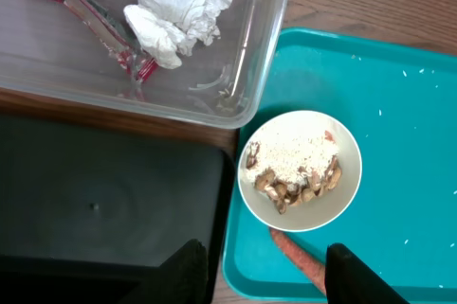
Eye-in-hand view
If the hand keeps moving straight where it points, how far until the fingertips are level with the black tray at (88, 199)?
The black tray at (88, 199) is 184 mm ahead.
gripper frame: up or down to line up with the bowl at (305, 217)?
Move the gripper down.
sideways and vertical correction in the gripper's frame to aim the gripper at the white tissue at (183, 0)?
Move 69 mm left and 70 mm up.
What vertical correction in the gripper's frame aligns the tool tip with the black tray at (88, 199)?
It's 112 mm down in the gripper's frame.
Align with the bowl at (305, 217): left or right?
Right!
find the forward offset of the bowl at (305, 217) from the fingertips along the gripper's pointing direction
Around 182 mm forward.
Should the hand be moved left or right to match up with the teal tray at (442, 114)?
Right, as far as I can tell.
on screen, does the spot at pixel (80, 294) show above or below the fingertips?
In the frame, the spot at pixel (80, 294) is below the fingertips.
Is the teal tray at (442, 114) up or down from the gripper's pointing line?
The gripper should go down.
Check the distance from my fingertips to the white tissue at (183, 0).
Approximately 229 mm.
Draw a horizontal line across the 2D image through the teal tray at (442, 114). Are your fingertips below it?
Yes.
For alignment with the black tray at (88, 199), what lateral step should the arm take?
Roughly 181 mm left.
